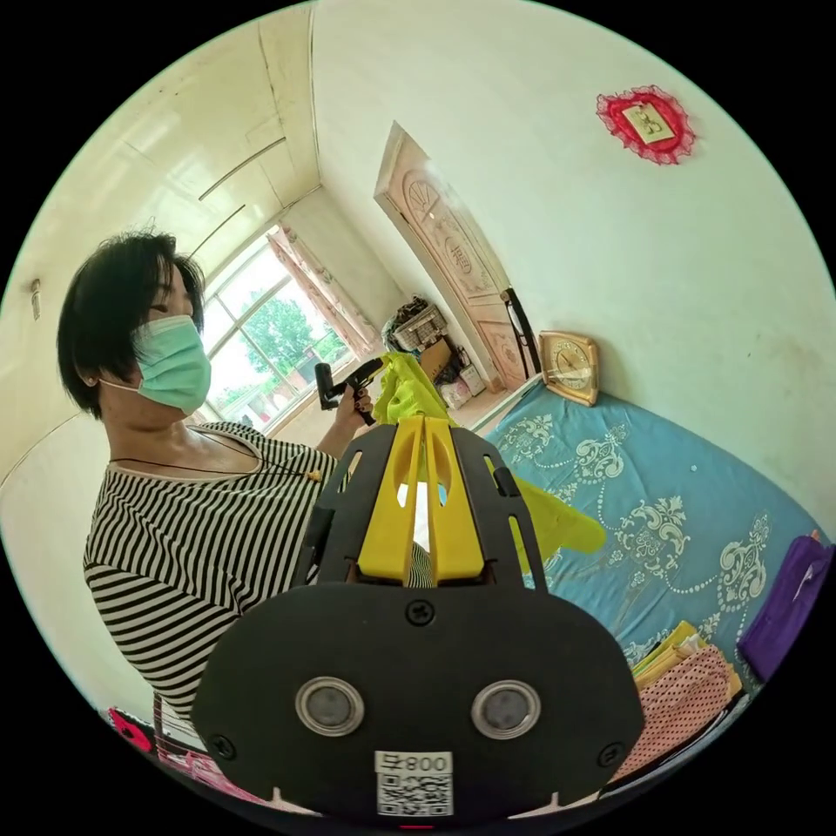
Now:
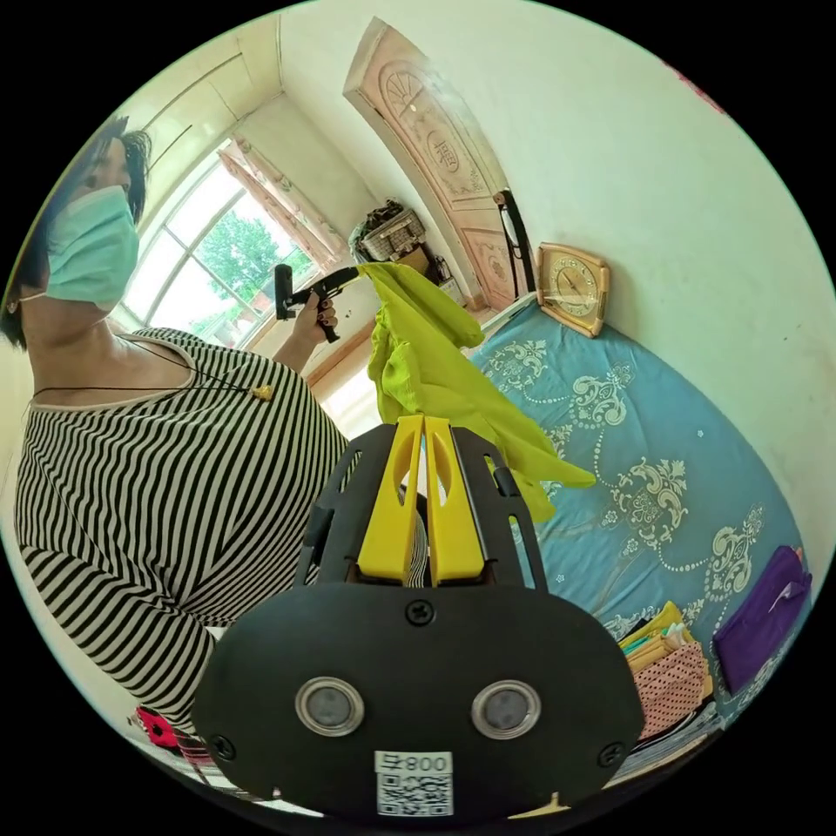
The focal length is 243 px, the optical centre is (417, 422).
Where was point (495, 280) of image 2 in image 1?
[508, 365]
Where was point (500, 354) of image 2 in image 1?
[513, 430]
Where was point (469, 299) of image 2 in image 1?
[488, 382]
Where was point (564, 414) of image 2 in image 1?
[570, 474]
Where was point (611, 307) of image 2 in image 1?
[603, 377]
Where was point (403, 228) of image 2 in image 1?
[428, 322]
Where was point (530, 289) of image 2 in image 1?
[537, 371]
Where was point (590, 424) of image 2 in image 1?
[593, 480]
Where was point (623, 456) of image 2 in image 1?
[624, 502]
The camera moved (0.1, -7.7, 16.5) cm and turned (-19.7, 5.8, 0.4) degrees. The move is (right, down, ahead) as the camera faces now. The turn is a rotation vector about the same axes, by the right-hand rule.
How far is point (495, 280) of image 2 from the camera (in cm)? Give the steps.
Match in image 1: (508, 365)
Lens distortion: too large to triangulate
Depth by eye: about 173.6 cm
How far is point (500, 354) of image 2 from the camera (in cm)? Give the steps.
Match in image 1: (513, 430)
Lens distortion: small
Without the rotation = (513, 430) rotated by (19.7, -5.8, -0.4) degrees = (489, 344)
Shift in x = 489 - 500 = -11 px
Pixels from centre = 489 - 417 = 72 px
Depth = (focal length * move right - pixels from centre * move ahead) / shift = (243 * 0.1 - 72 * 16.5) / (-11) = (24.3 - 1188) / (-11) = -1163.7 / (-11) = 105.8 cm
